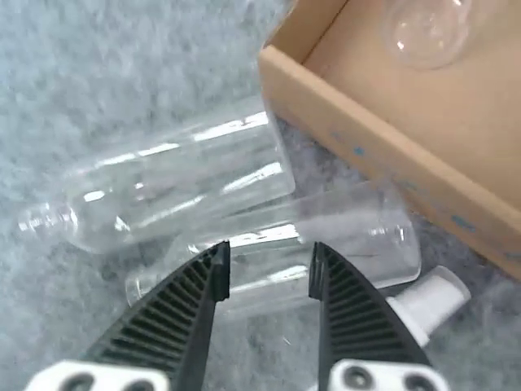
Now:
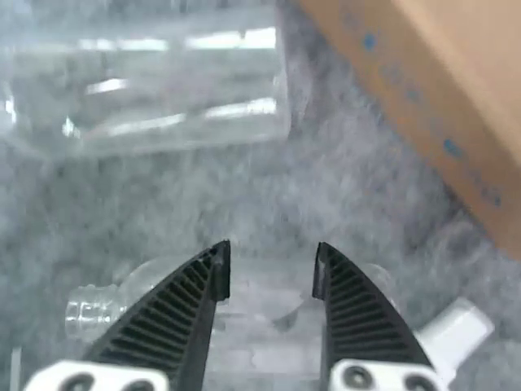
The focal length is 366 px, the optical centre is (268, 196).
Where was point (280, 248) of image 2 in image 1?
hidden
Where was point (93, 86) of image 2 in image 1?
[134, 187]
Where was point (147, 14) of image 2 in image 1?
[167, 122]
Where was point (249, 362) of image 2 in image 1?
out of view
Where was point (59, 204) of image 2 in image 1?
hidden
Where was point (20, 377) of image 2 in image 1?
out of view
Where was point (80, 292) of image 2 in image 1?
out of view
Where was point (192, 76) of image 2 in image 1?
[210, 161]
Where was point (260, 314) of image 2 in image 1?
out of view
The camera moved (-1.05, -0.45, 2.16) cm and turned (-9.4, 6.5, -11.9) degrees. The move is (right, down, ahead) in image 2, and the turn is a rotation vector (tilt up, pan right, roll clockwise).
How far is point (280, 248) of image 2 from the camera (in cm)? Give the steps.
Match in image 1: hidden, so can't triangulate
Depth by eye ~ 15.8 cm
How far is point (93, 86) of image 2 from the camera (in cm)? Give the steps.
Match in image 1: (134, 187)
Lens distortion: small
Without the rotation = (134, 187) rotated by (9.4, -6.5, 11.9) degrees = (93, 90)
Shift in y = 90 - 86 = 4 px, too small to triangulate
Depth by eye ~ 15.1 cm
